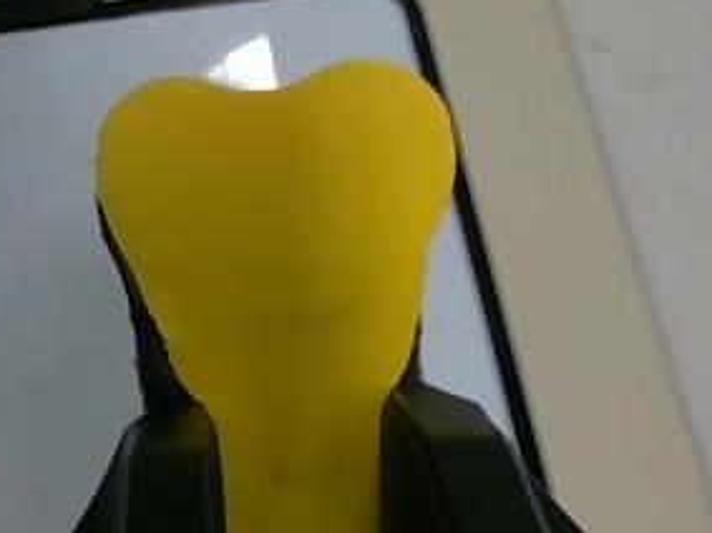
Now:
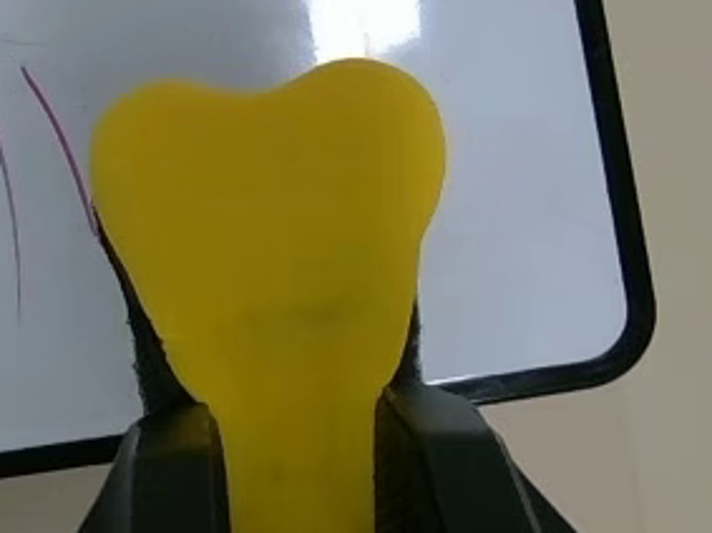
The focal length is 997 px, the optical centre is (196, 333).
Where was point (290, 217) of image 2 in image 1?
moved
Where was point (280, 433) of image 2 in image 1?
moved
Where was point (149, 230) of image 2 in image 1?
moved
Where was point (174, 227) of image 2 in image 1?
moved
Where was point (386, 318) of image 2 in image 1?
moved
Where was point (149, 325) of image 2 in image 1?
on the gripper
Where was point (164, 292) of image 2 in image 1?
moved
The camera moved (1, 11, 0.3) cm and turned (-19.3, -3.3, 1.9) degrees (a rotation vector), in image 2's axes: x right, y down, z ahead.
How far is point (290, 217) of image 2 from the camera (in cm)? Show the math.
In image 1: it moved, so can't triangulate
Depth: about 9.2 cm
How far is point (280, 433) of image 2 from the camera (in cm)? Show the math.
In image 1: it moved, so can't triangulate
Depth: about 8.8 cm
